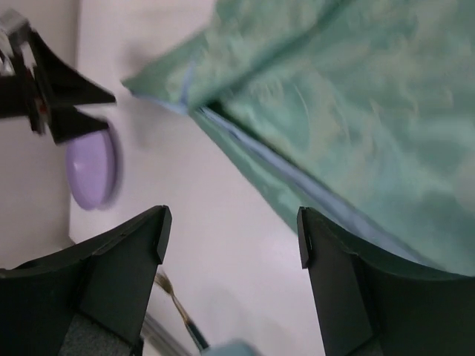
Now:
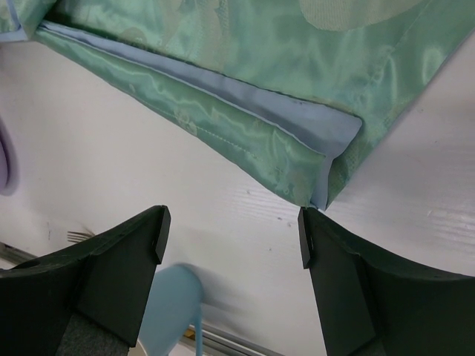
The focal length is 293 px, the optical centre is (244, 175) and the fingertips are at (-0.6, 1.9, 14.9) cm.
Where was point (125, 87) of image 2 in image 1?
[258, 185]
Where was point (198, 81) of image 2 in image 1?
[329, 206]
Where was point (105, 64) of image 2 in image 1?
[246, 159]
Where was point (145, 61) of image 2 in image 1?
[285, 171]
